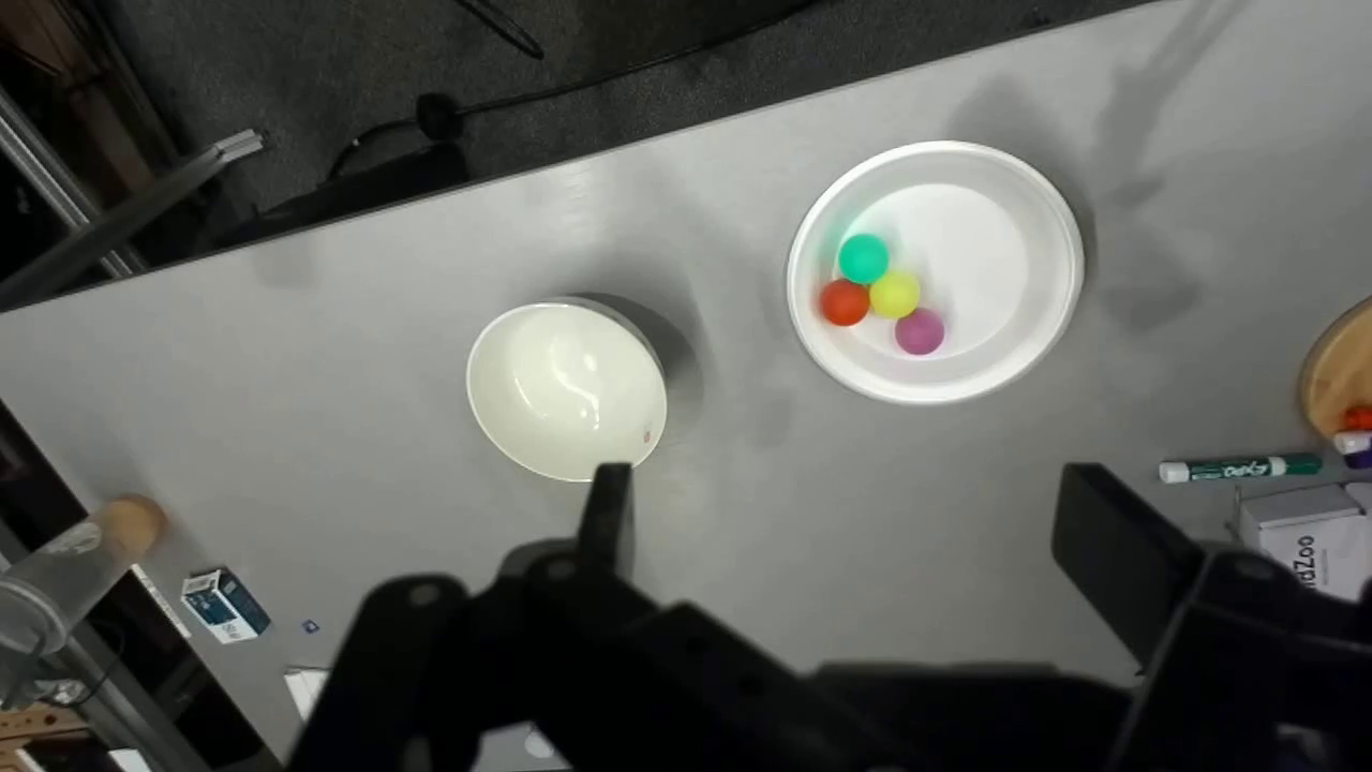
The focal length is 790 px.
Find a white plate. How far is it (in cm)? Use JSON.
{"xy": [969, 216], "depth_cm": 61.4}
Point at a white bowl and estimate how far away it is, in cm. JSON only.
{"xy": [564, 371], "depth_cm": 73.0}
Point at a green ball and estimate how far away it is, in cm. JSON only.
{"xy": [864, 258], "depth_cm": 61.1}
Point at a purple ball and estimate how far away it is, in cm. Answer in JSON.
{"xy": [922, 325], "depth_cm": 63.3}
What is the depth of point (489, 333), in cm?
66.1
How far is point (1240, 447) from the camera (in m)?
0.684
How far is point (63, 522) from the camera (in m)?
1.048
